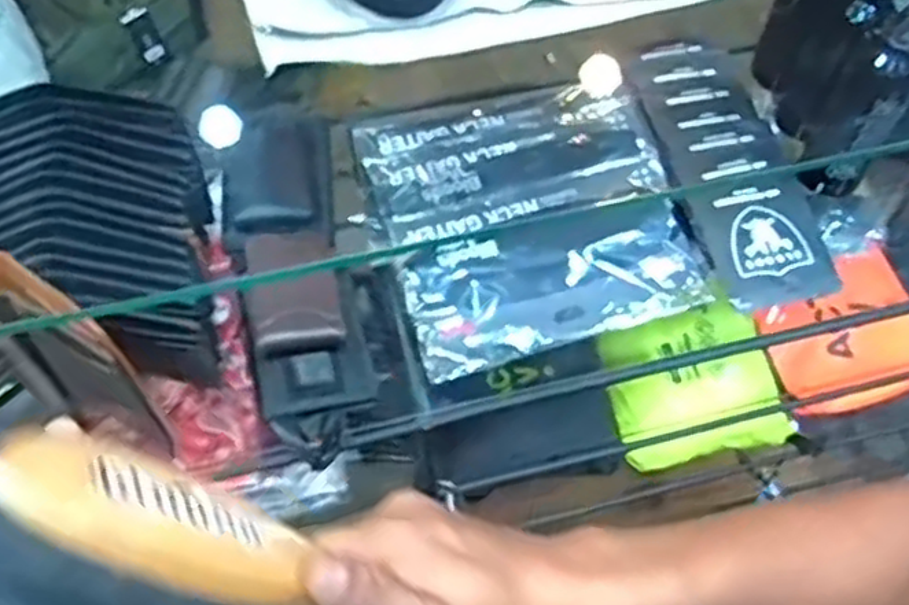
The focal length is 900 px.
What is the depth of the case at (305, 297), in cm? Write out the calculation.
Edge pixels: (295, 232), (294, 352)
True size: about 9.9 cm
Size in the image = sqrt((295 - 294)^2 + (352 - 232)^2) = 120 px
Depth = focal length * true size / size in the image = 900 * 9.9 / 120 = 74.2 cm
